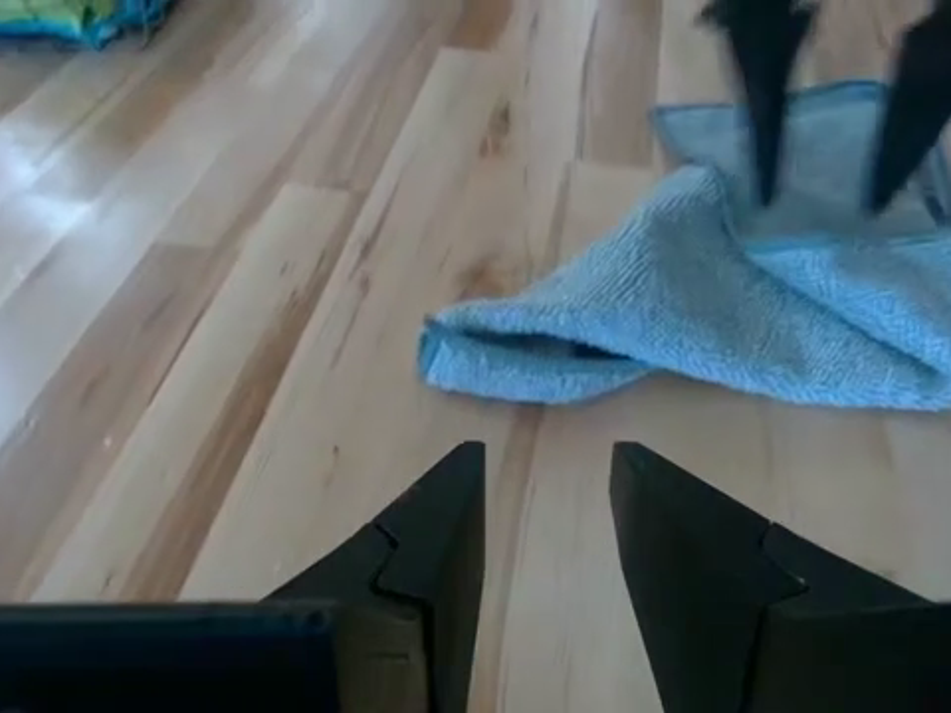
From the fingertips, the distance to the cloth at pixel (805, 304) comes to 173 mm.
